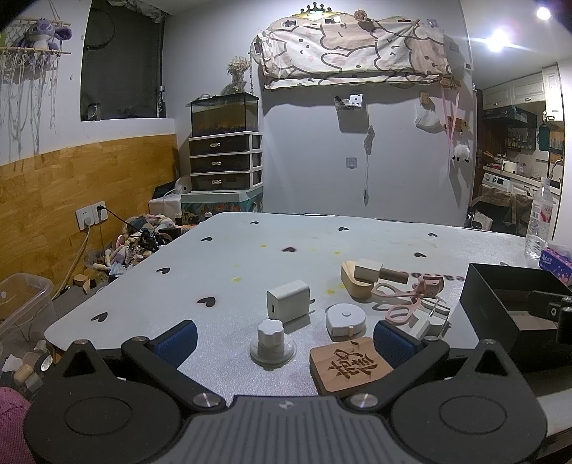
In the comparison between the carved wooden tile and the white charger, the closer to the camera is the carved wooden tile.
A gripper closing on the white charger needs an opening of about 60 mm.
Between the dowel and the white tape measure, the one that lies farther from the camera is the dowel.
